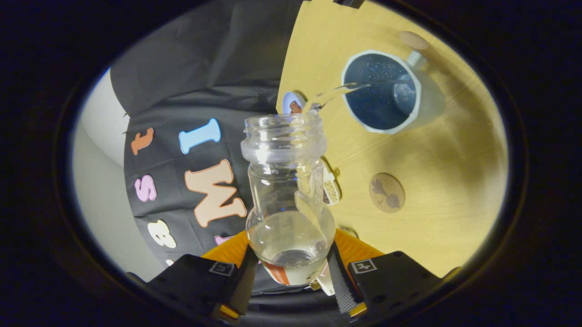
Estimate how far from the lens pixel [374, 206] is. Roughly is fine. 32 centimetres
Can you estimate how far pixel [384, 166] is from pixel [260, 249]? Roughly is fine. 28 centimetres
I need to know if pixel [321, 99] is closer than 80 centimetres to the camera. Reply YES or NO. YES
